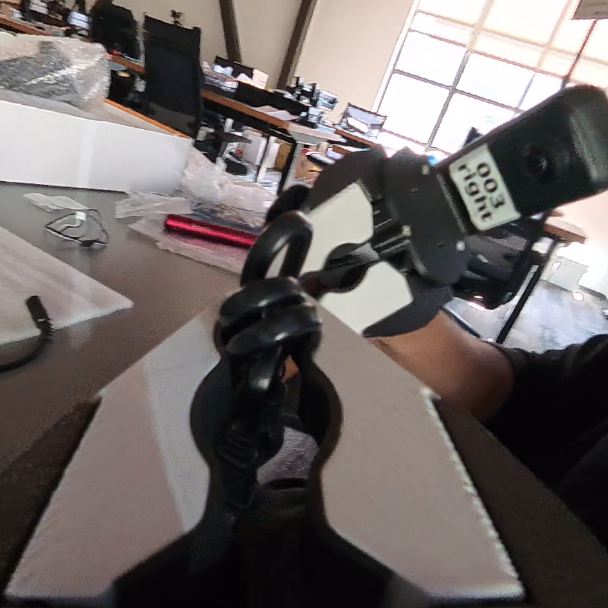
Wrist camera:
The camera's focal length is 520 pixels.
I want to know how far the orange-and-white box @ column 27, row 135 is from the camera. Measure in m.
about 0.578 metres
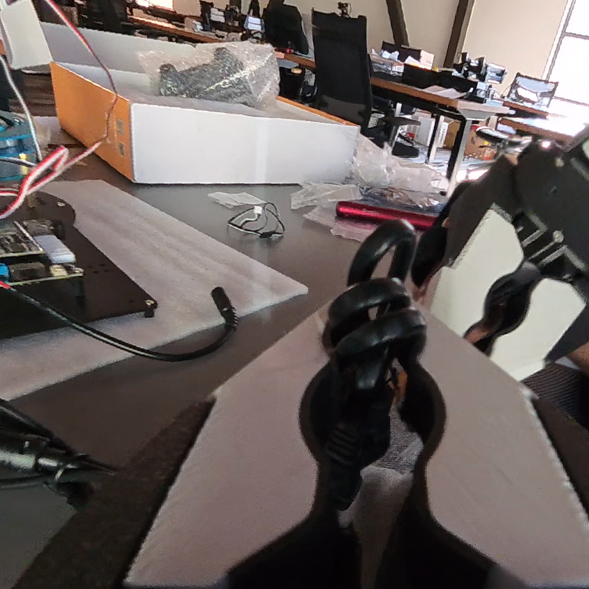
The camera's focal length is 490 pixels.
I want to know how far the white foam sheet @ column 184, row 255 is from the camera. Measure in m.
about 0.456 metres
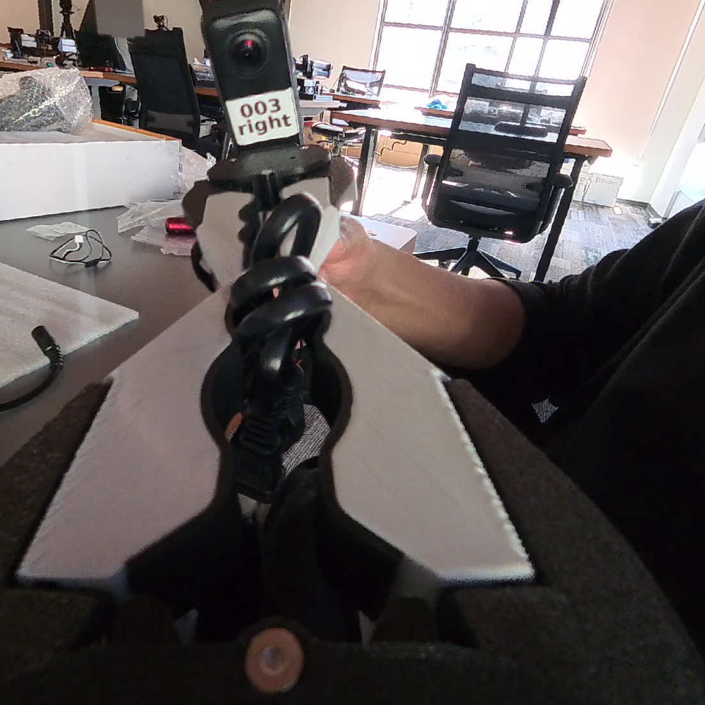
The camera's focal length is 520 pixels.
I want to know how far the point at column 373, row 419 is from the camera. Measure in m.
about 0.088 metres
